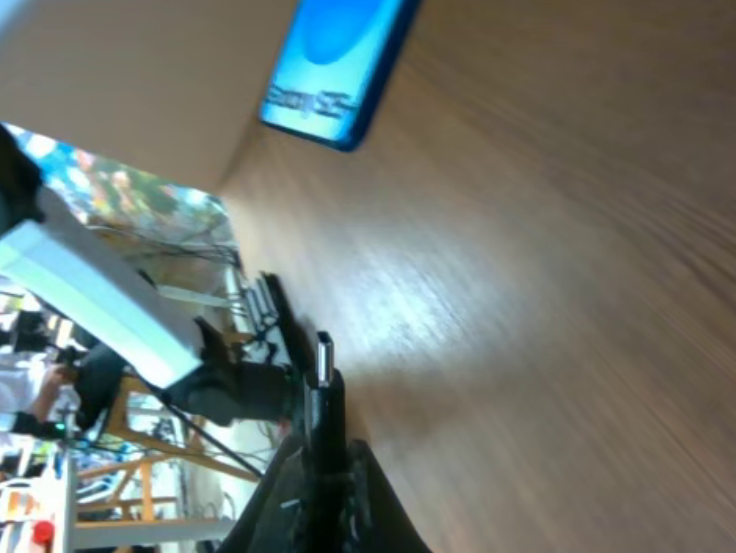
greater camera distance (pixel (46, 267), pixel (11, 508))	pixel (11, 508)
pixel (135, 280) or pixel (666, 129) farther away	pixel (135, 280)
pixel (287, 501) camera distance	7 cm
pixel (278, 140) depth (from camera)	81 cm
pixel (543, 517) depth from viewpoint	34 cm
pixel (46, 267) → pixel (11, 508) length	148 cm
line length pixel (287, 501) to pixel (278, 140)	79 cm
